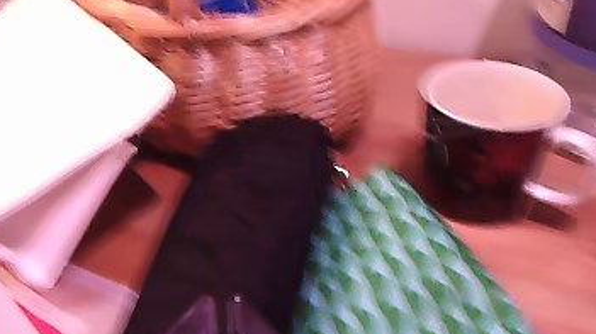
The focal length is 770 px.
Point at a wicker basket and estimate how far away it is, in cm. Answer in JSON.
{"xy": [301, 55], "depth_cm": 48.3}
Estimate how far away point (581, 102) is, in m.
0.513
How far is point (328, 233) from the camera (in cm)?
42.8
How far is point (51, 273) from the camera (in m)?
0.453
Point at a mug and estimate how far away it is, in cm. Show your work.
Location: (496, 114)
Edges: (509, 65), (519, 212)
Span in pixels = √((519 - 509)² + (212 - 65)²) = 147 px
Physical span ≈ 9.4 cm
Distance from the camera = focal length × physical span / span in pixels = 770 × 9.4 / 147 = 49.2 cm
